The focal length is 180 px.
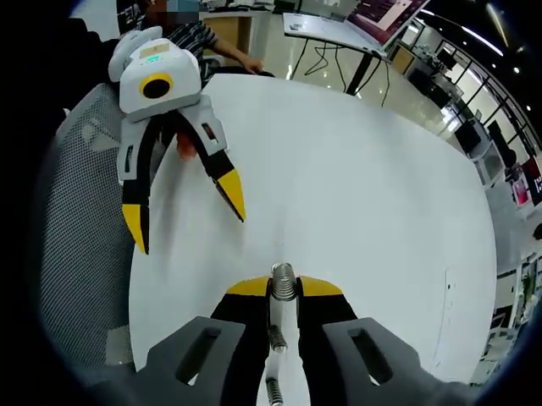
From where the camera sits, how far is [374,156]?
313 mm

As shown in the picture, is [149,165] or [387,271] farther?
[387,271]

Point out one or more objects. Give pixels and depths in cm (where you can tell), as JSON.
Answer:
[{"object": "spring", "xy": [284, 283], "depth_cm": 10.6}, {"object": "grey mesh chair", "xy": [80, 245]}]

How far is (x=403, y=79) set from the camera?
8.724ft

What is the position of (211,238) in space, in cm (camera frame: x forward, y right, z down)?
(21.4, -8.4, 4.7)

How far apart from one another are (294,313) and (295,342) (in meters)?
0.042

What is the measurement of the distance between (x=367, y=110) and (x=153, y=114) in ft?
1.512

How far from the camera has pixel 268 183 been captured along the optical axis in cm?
25.6

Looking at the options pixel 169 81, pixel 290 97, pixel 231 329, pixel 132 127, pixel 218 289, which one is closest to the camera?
pixel 231 329

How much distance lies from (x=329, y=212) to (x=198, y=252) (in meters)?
0.187

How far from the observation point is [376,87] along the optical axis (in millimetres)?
1931

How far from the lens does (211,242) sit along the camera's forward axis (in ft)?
0.694

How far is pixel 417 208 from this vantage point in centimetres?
28.0

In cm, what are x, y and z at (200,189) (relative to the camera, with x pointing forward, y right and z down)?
(23.8, -10.9, -1.5)

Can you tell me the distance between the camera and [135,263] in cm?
18.0

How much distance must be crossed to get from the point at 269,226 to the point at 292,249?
0.137ft

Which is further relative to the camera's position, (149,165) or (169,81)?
(149,165)

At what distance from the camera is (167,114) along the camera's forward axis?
5.50 inches
